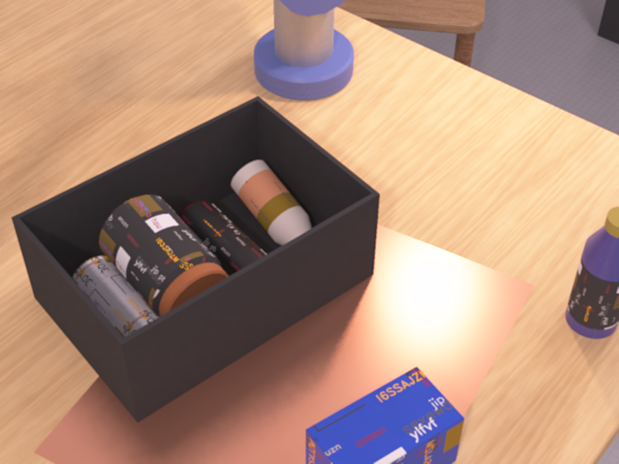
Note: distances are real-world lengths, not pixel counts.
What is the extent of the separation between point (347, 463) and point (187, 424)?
0.185 m

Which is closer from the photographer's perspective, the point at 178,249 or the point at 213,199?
the point at 178,249

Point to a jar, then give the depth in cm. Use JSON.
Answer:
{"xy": [158, 254], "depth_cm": 96.2}

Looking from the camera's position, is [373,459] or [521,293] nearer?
[373,459]

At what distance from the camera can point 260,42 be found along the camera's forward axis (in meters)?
1.340

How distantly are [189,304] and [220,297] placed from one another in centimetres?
3.6

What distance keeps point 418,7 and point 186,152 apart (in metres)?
1.290

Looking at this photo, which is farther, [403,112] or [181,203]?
[403,112]

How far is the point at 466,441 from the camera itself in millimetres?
960

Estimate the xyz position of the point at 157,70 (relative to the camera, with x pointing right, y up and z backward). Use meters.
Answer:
(-0.201, 0.213, -1.354)

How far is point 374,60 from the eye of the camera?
1371 mm

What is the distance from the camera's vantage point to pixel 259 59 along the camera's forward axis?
51.74 inches

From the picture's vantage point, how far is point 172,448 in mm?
953

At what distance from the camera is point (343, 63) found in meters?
1.309

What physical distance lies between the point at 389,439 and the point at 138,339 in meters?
0.234

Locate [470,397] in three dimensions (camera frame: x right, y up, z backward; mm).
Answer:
(156, -160, -994)

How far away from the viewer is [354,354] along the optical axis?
40.53 inches

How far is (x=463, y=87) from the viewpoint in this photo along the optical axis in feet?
4.369
